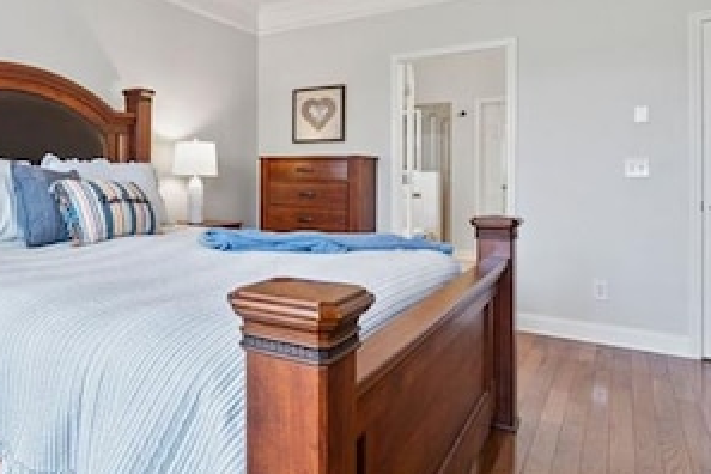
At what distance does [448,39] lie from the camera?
465 cm

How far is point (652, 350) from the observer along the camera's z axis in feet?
14.2

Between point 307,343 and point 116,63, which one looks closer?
point 307,343

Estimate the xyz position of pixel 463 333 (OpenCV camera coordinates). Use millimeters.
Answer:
(306, 304, 2138)

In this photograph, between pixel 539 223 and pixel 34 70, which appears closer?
pixel 34 70

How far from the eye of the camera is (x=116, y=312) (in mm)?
1296

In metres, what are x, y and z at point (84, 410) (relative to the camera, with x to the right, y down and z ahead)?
(-0.57, 0.37, 1.16)

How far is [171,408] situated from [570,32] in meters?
4.10

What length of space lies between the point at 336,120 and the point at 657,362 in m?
2.69

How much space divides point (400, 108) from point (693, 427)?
280 centimetres

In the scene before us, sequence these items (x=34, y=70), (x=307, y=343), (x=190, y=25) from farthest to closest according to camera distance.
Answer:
(x=190, y=25) → (x=34, y=70) → (x=307, y=343)

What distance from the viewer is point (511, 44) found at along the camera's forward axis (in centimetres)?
449

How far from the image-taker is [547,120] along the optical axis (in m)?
4.48

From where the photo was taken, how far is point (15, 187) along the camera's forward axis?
7.69ft

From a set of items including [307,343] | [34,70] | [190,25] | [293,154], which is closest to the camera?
[307,343]

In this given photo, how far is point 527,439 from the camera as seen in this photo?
2.78m

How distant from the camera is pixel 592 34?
4.32 meters

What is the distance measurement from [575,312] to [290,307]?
3.90 metres

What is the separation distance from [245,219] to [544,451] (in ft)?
10.9

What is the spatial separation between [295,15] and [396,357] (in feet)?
14.4

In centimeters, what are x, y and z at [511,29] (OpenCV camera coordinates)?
(102, -150, 448)

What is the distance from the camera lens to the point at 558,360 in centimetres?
399

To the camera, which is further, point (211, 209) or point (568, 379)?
point (211, 209)
